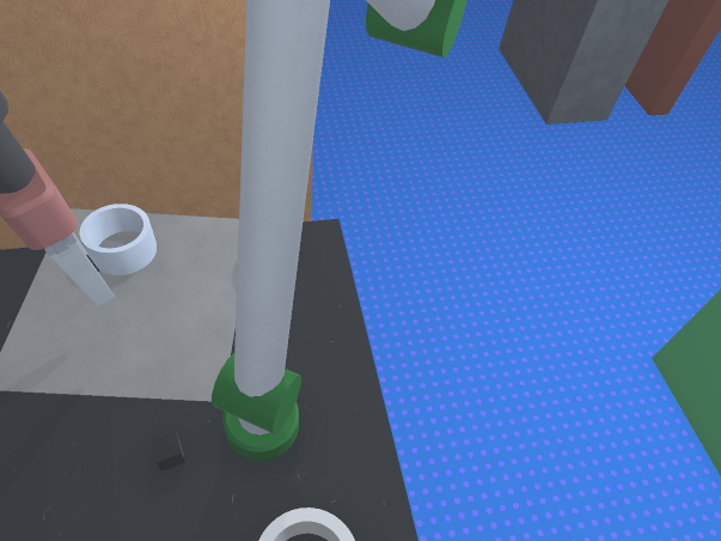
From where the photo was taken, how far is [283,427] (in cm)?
61.2

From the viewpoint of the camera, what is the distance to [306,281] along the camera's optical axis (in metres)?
0.79

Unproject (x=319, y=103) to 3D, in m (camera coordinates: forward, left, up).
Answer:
(2.509, 0.184, 0.739)

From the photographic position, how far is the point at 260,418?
54.6cm

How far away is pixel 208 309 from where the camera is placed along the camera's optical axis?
0.74 m

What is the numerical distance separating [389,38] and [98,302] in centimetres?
42.2

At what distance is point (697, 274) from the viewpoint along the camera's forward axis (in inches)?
80.31

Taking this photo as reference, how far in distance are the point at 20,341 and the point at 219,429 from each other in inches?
11.26

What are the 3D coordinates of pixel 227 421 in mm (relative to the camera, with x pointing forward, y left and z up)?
(611, 149, -170)

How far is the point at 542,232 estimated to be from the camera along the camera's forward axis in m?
2.11

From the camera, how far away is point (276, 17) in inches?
12.99

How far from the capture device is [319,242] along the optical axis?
839 mm

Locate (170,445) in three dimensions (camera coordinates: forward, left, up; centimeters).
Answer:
(59.5, 20.9, -19.2)

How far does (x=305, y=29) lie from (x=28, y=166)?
30.5 centimetres

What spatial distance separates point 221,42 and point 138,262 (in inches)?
16.88

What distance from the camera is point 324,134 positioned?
237.3 cm
